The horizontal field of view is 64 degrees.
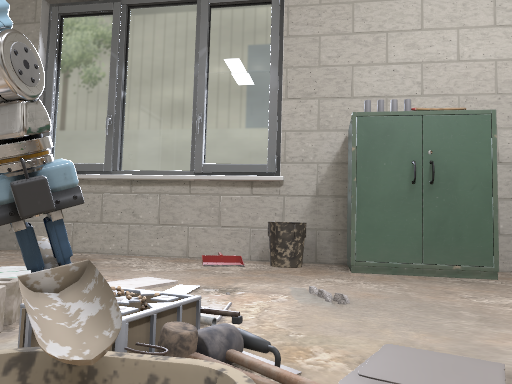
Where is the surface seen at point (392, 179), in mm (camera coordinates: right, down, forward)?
(749, -69, 2233)

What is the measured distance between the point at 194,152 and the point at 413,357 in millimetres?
2429

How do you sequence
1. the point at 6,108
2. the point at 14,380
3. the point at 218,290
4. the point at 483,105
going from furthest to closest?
the point at 483,105 > the point at 218,290 > the point at 14,380 > the point at 6,108

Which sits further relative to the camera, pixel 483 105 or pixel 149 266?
pixel 483 105

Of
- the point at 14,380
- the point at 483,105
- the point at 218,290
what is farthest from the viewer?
the point at 483,105

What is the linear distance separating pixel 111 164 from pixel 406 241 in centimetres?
216.7

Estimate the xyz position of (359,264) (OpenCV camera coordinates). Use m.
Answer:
(0.566, 0.397, 2.226)

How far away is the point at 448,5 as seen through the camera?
2701mm

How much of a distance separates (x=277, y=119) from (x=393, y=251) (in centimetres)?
125.7

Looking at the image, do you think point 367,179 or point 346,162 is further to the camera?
point 346,162

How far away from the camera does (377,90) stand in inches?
107.67

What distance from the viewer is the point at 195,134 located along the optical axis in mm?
3020

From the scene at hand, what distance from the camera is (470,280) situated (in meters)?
2.054

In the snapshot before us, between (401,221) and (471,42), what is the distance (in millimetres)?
1370

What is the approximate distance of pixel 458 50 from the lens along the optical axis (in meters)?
2.668

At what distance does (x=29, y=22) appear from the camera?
10.666ft

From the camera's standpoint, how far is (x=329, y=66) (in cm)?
280.6

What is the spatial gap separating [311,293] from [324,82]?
5.697 feet

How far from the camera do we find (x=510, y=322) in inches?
44.88

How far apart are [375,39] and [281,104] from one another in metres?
0.767

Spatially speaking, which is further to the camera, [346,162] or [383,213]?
[346,162]

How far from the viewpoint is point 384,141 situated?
2256 mm

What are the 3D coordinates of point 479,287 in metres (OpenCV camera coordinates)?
(0.999, 0.427, 1.818)
